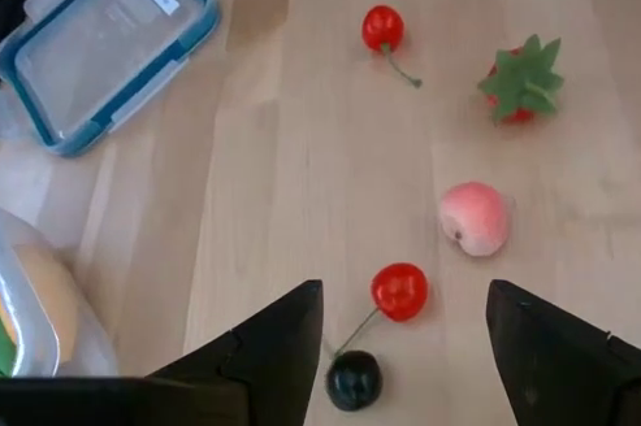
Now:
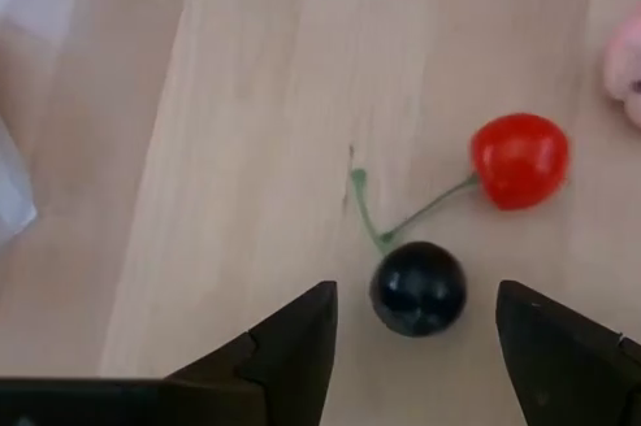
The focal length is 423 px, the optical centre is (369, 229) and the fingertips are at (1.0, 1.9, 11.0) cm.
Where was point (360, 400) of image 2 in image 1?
out of view
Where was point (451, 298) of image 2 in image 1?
[372, 383]
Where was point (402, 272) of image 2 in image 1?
[340, 372]
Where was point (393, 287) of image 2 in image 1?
[337, 382]
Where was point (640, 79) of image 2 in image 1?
[456, 231]
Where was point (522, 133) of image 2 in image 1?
[396, 275]
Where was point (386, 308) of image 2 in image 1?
[335, 396]
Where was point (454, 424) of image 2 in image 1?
out of view
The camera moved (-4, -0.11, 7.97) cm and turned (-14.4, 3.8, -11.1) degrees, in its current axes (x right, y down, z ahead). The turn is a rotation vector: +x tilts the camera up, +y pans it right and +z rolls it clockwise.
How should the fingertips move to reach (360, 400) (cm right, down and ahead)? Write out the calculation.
Match in image 1: out of view, so can't triangulate
Depth ≈ 12.1 cm
Right of the camera = (x - centre x) × depth / focal length = (360 - 369) × 12.1 / 423 = -0.3 cm
Down from the camera = (y - centre y) × depth / focal length = (400 - 229) × 12.1 / 423 = 4.9 cm
Offset = (right, down, depth) - fingertips = (-0.3, 4.9, 12.1) - (1.0, 1.9, 11.0) = (-1.3, 3.0, 1.1) cm
Is that point where the fingertips would close? no
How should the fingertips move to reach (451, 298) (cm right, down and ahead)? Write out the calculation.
Match in image 1: (372, 383)
Lens distortion: small
Corrected for the turn = (372, 383) rotated by (14.4, -3.8, 11.1) degrees = (326, 267)
Parallax in x = 326 - 451 = -125 px
Pixels from centre = 326 - 369 = -43 px
Depth = (focal length × move right - pixels from centre × move ahead) / parallax = (423 × (-4) - (-43) × 7.97) / (-125) = (-1692 - (-342.71)) / (-125) = -1349.29 / (-125) = 10.8 cm
Right of the camera = (x - centre x) × depth / focal length = (451 - 369) × 10.8 / 423 = 2.1 cm
Down from the camera = (y - centre y) × depth / focal length = (298 - 229) × 10.8 / 423 = 1.8 cm
Offset = (right, down, depth) - fingertips = (2.1, 1.8, 10.8) - (1.0, 1.9, 11.0) = (1.1, -0.1, -0.2) cm
Is that point where the fingertips would close? yes
